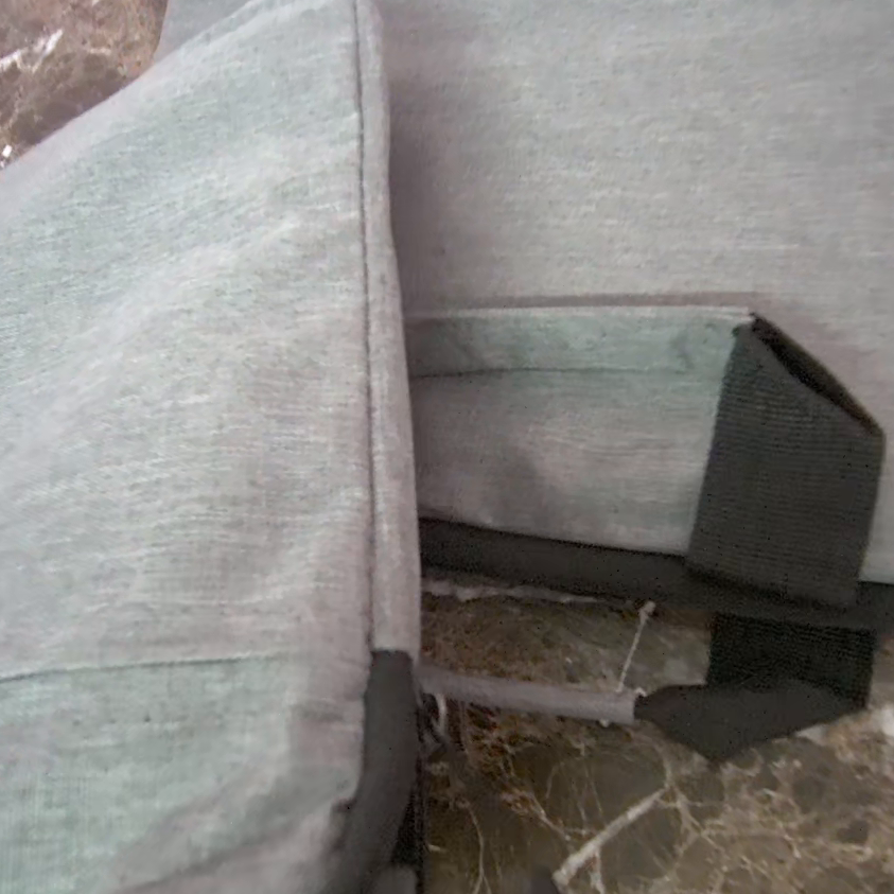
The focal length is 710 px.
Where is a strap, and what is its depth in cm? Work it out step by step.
Location: (794, 463)
Endpoints: (768, 590), (816, 361)
Apparent span = √((816 - 768)² + (590 - 361)²) = 234 px
Real span ≈ 5.4 cm
Depth = focal length × real span / apparent span = 710 × 5.4 / 234 = 16.4 cm
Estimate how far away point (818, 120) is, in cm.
19.6
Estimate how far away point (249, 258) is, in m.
0.172
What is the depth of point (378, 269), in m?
0.168
